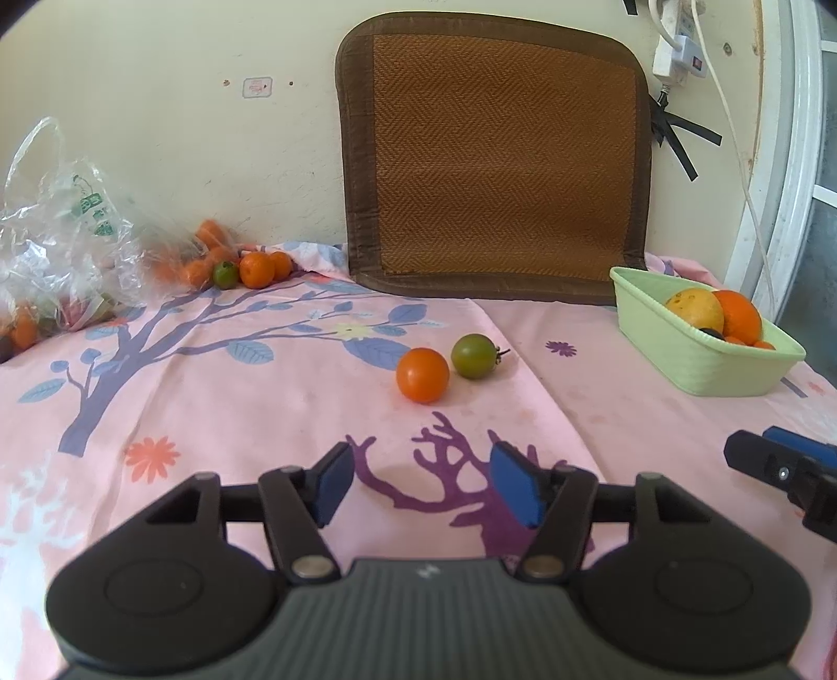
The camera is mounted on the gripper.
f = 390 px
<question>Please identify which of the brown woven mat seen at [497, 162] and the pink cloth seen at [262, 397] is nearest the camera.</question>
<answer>The pink cloth</answer>
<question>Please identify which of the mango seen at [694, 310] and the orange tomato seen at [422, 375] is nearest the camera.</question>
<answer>The orange tomato</answer>
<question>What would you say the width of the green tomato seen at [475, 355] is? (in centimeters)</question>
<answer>2.9cm</answer>
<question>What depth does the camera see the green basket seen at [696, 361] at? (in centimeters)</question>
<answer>23.4cm</answer>
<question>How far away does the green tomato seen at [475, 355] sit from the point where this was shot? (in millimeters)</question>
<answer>236mm</answer>
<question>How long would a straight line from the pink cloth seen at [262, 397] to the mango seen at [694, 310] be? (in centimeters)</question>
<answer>32.5cm</answer>
